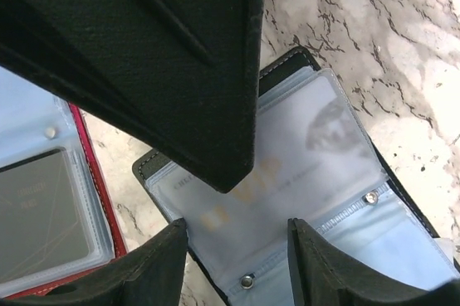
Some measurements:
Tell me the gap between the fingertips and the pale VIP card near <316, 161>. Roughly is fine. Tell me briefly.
Close to 5 centimeters.
